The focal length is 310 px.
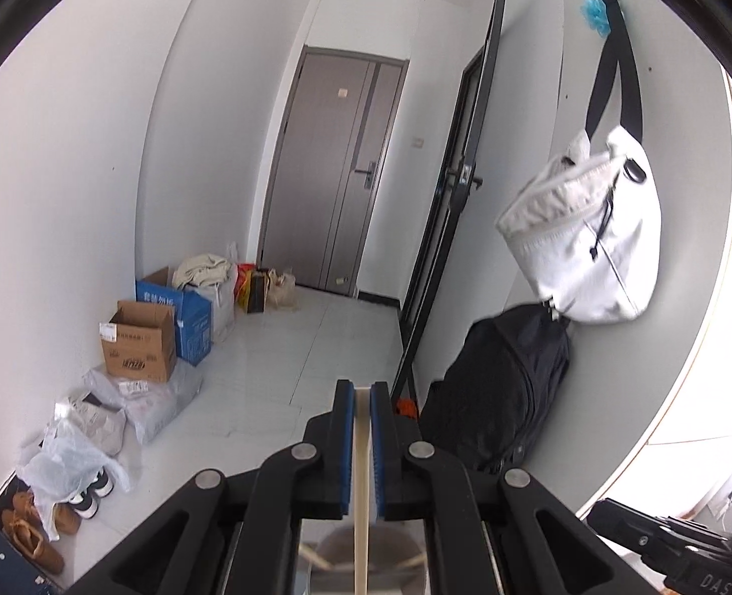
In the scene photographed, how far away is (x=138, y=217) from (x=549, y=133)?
4.697 ft

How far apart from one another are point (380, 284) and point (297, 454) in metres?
2.494

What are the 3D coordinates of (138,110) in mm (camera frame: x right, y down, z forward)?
(-788, -675, 707)

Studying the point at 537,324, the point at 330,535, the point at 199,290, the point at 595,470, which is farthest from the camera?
the point at 199,290

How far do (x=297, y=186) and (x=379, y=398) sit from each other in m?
2.441

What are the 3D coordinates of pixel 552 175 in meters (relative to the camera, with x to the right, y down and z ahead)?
(0.275, -0.184, 0.370)

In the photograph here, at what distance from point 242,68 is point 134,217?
44.10 inches

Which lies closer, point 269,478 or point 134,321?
point 269,478

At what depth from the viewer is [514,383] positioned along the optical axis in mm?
414

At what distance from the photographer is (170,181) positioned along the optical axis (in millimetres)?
1119

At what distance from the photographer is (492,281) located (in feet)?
2.839

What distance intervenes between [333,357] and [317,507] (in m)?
1.601

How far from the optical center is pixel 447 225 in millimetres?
890

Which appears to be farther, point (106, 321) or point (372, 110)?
point (372, 110)

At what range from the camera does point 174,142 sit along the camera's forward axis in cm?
103.8

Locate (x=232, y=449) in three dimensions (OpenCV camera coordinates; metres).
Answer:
(-0.453, 0.511, 0.884)

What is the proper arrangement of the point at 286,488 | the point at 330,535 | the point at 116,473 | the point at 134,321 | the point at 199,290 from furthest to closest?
1. the point at 199,290
2. the point at 134,321
3. the point at 116,473
4. the point at 330,535
5. the point at 286,488

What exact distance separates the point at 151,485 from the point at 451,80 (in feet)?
9.624

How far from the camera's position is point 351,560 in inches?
8.35

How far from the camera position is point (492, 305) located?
0.829 meters

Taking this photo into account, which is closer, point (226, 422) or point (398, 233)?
point (226, 422)

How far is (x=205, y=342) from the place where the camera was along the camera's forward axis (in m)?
1.279

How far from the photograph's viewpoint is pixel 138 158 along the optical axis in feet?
2.697
